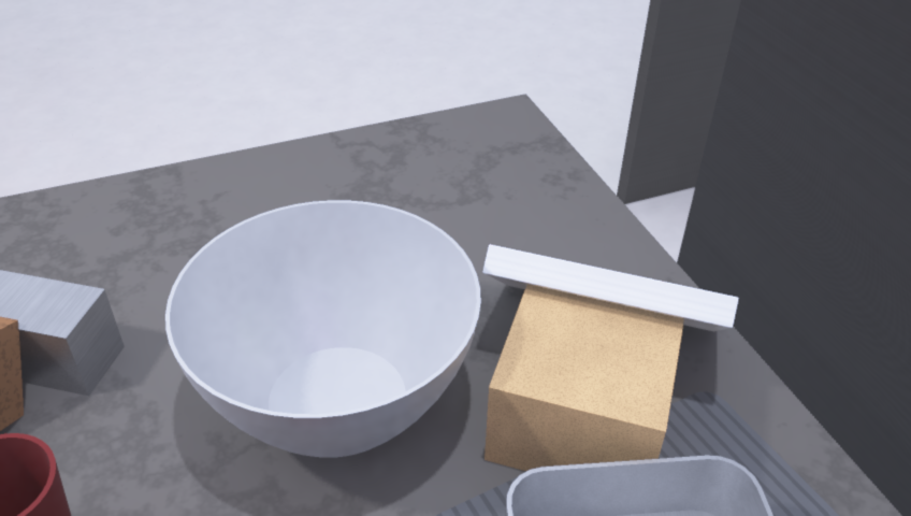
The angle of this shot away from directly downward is 49 degrees.
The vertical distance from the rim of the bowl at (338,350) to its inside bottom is 10.5 cm.
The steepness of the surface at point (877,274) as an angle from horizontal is 90 degrees.
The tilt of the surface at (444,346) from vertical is 29 degrees.
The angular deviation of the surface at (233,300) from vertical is 25 degrees.
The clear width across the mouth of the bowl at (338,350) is 19.9 cm.
